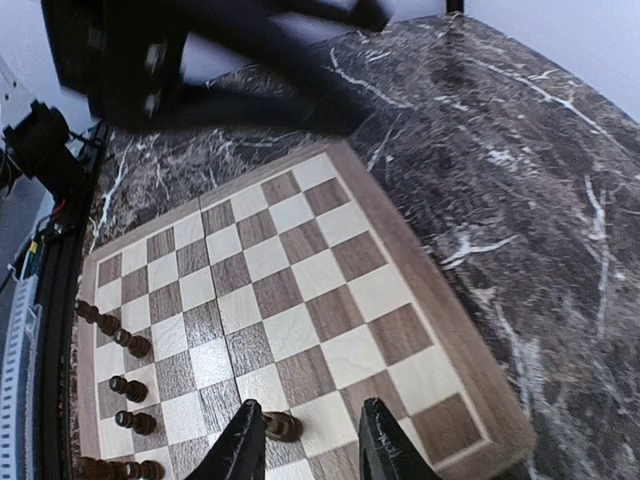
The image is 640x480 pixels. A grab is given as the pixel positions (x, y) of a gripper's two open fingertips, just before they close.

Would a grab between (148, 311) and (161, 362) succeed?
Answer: No

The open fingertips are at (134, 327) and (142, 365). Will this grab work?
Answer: Yes

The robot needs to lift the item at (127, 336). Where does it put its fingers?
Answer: [[130, 330], [144, 362]]

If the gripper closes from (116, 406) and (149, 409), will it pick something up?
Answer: No

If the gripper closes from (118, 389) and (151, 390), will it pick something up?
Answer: Yes

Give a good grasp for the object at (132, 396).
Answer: [[108, 392], [162, 388]]

